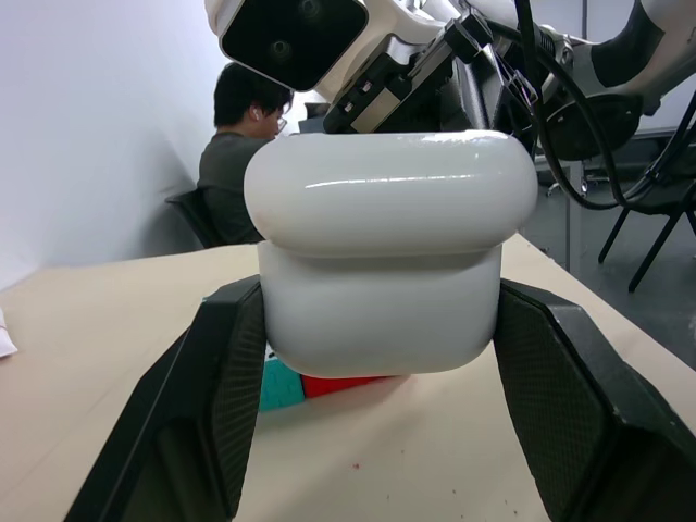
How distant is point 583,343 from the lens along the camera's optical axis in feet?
0.216

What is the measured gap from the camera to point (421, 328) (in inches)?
3.36

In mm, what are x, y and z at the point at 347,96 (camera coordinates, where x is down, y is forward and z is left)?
(-61, 155, -1)

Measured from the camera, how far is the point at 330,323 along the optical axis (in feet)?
0.279

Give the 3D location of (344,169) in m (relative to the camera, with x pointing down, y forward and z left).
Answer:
(-0.017, 0.076, 0.000)

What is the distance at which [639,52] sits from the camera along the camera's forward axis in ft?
0.882

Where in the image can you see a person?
(245, 140)

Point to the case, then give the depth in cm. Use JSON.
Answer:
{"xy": [385, 261], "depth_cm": 8.3}

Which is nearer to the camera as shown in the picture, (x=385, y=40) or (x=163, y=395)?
(x=163, y=395)

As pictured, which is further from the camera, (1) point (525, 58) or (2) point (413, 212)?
(1) point (525, 58)

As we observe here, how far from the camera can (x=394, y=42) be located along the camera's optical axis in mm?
155

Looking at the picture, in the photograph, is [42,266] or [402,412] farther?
[42,266]

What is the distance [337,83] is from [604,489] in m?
0.145

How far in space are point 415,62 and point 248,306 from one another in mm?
117

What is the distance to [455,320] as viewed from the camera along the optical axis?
0.085 m

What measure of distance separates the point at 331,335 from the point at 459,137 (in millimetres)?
46

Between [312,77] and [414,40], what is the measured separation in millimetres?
43

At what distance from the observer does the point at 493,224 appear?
7.6cm

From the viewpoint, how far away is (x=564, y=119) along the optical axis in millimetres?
279
